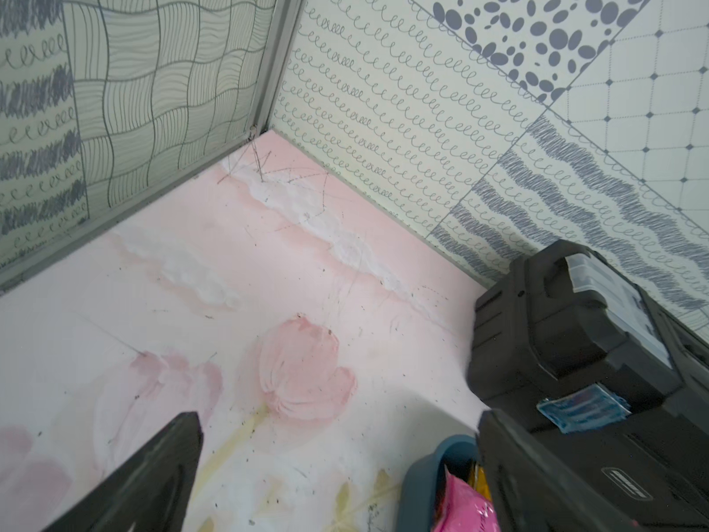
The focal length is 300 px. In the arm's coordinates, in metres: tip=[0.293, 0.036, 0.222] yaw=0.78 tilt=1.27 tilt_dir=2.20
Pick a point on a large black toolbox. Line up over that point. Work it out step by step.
Large black toolbox: at (692, 440)
Going straight down, the gripper lands at: (223, 508)
Offset right in the image ~ 0.420 m
Offset up in the image ~ 0.056 m
Image right, in the arm's axes = (cos(yaw), sin(yaw)) = (cos(0.78), sin(0.78)) = (0.711, 0.703)
Image up, in the arm's axes = (-sin(yaw), cos(yaw)) = (-0.703, 0.711)
Move = offset right * image right + offset up * image up = 0.420 * (0.711, 0.703) + 0.056 * (-0.703, 0.711) = (0.259, 0.335) m
Target = tip + move = (0.293, 0.036) + (0.259, 0.335) = (0.552, 0.371) m
Length of the move = sqrt(0.259**2 + 0.335**2) = 0.423 m
Lined up before moving (within 0.02 m)? 0.423 >= 0.02, so no
